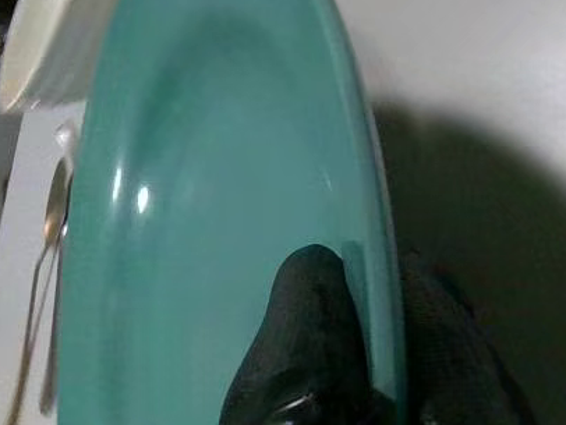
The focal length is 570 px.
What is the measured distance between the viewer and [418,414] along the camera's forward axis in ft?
0.200

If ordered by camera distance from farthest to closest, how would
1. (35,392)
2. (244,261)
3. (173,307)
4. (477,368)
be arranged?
(35,392) > (173,307) > (244,261) > (477,368)

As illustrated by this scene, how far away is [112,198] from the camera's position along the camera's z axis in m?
0.224

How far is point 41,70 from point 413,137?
199 millimetres

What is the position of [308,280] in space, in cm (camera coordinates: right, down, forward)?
(0.4, 0.9, 7.8)

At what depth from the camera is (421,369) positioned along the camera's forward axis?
0.064 m

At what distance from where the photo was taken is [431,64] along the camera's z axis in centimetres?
15.4

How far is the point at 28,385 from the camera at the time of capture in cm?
39.1

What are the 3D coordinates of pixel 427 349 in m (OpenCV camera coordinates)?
(0.017, 0.016, 0.066)

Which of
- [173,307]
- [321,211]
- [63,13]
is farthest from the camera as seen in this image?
[63,13]

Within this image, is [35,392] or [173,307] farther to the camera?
[35,392]

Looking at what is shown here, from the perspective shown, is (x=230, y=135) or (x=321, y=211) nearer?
(x=321, y=211)

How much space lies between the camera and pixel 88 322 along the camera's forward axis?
23.0 cm

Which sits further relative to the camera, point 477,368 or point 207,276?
point 207,276

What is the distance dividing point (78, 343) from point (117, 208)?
0.058m

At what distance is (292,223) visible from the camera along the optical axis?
13.0 centimetres

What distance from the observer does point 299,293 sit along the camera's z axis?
7.6 cm

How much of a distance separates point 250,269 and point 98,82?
0.348ft

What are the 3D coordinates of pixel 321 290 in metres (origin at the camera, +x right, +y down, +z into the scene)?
(0.005, 0.010, 0.075)

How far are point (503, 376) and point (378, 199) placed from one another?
26 millimetres

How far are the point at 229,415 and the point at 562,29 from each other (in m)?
0.110

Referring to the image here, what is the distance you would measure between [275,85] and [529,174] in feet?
0.199

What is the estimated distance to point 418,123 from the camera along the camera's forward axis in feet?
0.499
